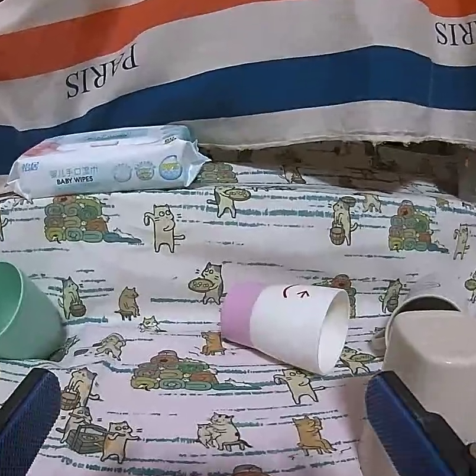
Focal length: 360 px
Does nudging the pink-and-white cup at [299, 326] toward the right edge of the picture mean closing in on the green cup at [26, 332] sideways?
No

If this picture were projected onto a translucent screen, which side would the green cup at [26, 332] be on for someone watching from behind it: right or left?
Right

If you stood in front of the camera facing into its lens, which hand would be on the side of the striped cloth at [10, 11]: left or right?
Right

